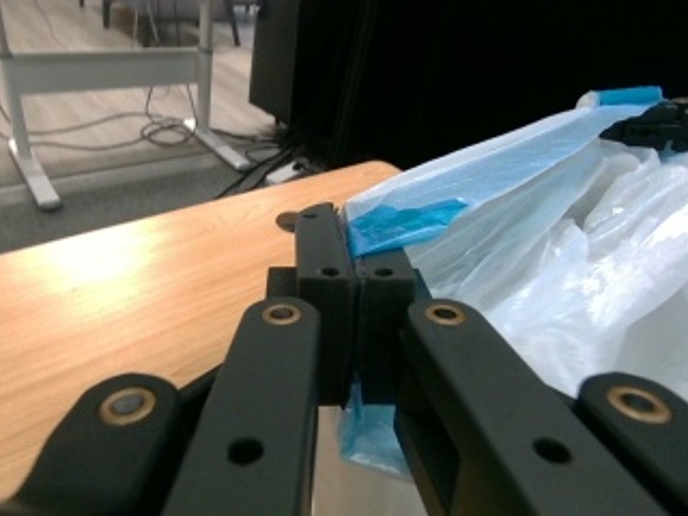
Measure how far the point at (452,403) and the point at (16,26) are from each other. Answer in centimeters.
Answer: 378.8 cm
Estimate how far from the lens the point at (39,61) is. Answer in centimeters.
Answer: 148.6 cm
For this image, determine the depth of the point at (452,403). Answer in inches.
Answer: 2.5 in
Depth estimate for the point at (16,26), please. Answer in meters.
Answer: 2.820 m
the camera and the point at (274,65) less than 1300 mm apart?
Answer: Nope
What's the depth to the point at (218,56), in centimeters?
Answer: 315.4 cm
